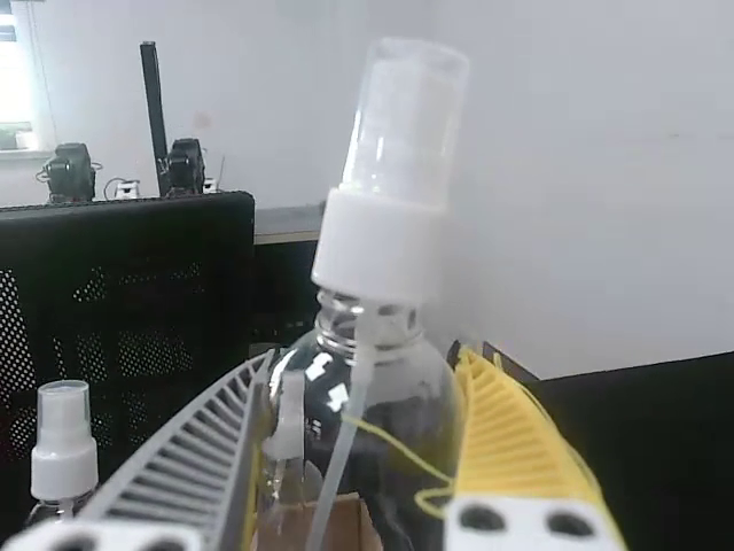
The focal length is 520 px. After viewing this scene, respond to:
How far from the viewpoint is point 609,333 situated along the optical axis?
1.025m

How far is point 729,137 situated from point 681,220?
0.489 ft

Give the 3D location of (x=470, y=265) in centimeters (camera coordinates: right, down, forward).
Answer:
(33.7, -0.8, 149.9)

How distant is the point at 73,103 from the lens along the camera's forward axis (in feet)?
5.191

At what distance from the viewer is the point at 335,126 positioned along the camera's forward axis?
1.668m

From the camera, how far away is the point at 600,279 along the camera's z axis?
103.2 centimetres

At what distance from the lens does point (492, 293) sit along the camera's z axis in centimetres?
141.2

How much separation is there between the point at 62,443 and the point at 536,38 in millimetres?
1212

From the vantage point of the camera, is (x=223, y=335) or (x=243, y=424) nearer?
(x=243, y=424)

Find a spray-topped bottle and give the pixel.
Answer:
(356, 436)

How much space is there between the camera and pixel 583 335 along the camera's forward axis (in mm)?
1094

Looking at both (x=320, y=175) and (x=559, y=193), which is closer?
(x=559, y=193)

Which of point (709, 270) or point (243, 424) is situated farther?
point (709, 270)

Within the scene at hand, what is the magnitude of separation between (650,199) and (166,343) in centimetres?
84.4

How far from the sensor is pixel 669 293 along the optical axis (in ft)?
2.895

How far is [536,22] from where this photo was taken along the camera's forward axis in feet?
3.718

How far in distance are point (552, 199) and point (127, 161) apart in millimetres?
1242

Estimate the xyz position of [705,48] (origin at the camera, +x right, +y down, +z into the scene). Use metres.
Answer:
(0.522, -0.325, 0.769)
